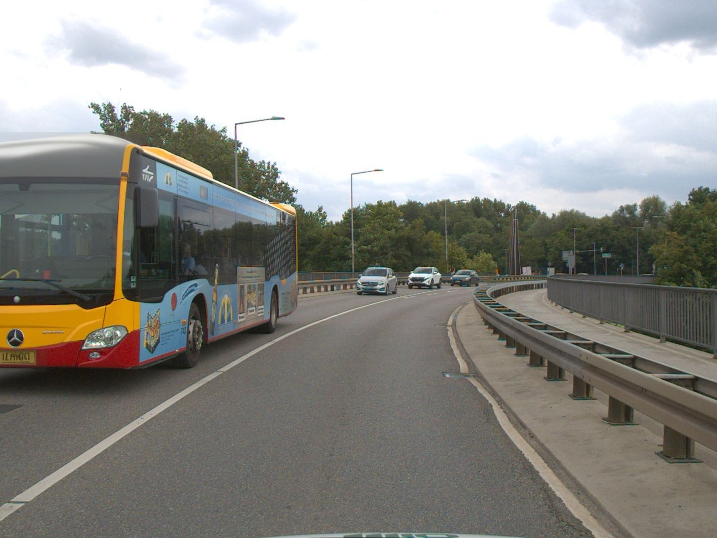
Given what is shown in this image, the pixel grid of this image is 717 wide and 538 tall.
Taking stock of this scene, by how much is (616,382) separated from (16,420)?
18.1 ft

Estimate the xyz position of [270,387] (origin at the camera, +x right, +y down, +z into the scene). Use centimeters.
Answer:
(-111, 142, 915)

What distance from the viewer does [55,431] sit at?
21.1 feet

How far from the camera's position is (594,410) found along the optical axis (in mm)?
7324

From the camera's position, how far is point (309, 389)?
907 centimetres

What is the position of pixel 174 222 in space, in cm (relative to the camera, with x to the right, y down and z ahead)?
(-237, -57, 933)

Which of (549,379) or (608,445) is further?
(549,379)

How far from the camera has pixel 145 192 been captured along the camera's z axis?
902cm

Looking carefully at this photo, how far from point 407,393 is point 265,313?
23.4 ft

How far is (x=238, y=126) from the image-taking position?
123 ft

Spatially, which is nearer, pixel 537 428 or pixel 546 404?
pixel 537 428

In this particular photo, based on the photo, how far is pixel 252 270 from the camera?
1445 centimetres

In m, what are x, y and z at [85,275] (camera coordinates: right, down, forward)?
(-3.61, 0.09, 9.59)

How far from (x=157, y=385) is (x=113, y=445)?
3074 mm

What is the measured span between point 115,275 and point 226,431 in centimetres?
340

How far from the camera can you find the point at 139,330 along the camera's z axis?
892 centimetres

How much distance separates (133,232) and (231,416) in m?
3.79

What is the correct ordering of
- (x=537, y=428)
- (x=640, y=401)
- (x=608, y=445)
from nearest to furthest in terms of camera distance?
(x=640, y=401), (x=608, y=445), (x=537, y=428)

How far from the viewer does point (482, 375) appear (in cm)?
1072

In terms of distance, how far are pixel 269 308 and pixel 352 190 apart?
42.3 meters

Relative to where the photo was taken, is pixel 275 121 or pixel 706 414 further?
pixel 275 121

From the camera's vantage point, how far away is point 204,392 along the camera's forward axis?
28.4 feet

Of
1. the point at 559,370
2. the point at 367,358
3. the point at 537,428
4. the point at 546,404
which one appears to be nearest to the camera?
the point at 537,428
